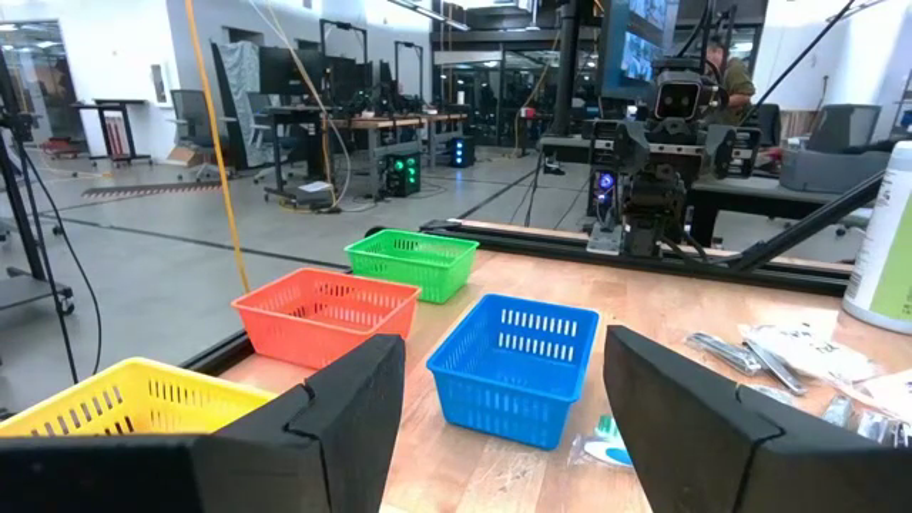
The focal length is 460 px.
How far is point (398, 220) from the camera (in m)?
4.008
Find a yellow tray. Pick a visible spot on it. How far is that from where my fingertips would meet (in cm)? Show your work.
Where the fingertips would meet: pixel (502, 341), depth ≈ 11.0 cm
Yellow tray: pixel (147, 398), depth ≈ 33.8 cm
Forward = object depth - fingertip depth = 33.8 - 11.0 = 22.8 cm
Right of the fingertips ≈ -24.1 cm
Down from the fingertips ≈ 8.2 cm
Distance = √(forward² + right² + down²) = √(22.8² + (-24.1)² + 8.2²) = 34.2 cm
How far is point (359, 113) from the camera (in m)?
4.770
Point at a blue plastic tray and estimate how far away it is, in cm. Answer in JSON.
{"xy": [508, 364], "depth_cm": 44.6}
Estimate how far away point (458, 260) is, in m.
0.578
